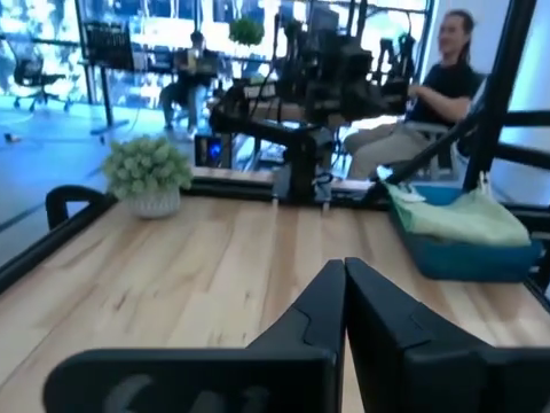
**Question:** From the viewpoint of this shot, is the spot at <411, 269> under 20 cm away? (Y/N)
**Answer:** N.

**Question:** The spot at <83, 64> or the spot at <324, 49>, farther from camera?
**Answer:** spot at <83, 64>

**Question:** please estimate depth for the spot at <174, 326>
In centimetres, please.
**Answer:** 44.6

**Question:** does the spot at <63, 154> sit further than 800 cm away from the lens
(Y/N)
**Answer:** N.

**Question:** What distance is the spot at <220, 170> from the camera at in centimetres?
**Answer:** 96.1

